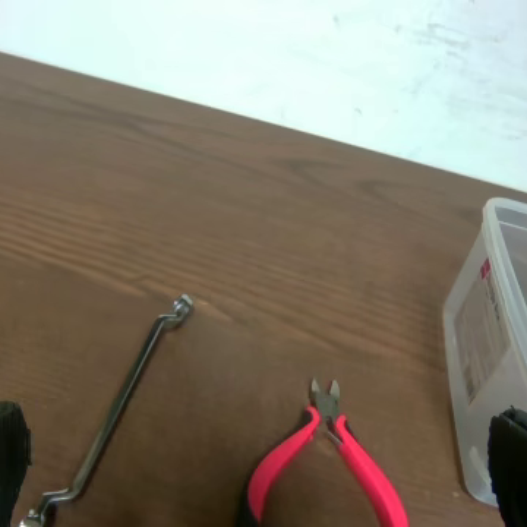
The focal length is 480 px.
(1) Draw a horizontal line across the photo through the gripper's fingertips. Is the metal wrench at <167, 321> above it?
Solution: Yes
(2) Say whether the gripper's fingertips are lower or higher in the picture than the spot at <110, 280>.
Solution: Lower
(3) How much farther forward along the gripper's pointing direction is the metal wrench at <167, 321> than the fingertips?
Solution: 194 mm
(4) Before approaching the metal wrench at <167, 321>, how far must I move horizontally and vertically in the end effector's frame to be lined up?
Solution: Left by 61 mm, then down by 99 mm
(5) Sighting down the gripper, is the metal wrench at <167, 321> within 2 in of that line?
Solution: No
